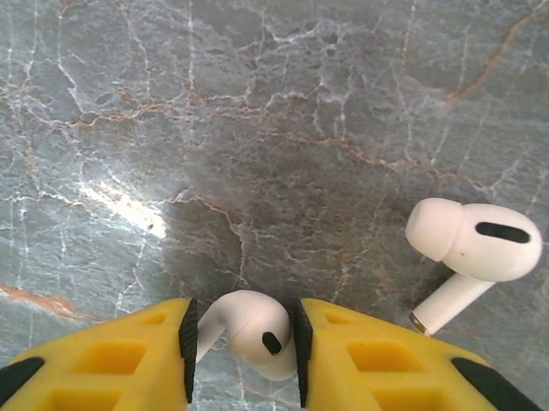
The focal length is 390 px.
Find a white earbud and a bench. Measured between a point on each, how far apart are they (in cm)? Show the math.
White earbud: pixel (260, 331), depth ≈ 8.6 cm
Bench: pixel (124, 86), depth ≈ 8.7 cm
Difference across the image ≈ 6.3 cm
Depth difference = 8.7 - 8.6 = 0.1 cm
Total distance = √(difference across the image² + depth difference²) = √(6.3² + 0.1²) = 6.3 cm
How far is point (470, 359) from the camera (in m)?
0.06
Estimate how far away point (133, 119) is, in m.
0.09
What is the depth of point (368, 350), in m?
0.07
